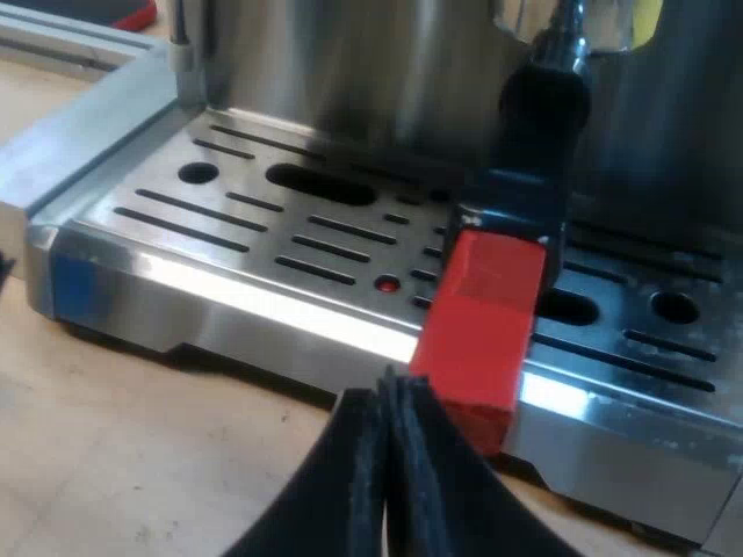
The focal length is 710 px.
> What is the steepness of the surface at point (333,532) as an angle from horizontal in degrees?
roughly 37°
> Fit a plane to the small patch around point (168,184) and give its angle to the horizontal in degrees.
roughly 1°
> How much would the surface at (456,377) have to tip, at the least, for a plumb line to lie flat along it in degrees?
roughly 87°
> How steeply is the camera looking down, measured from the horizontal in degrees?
roughly 42°
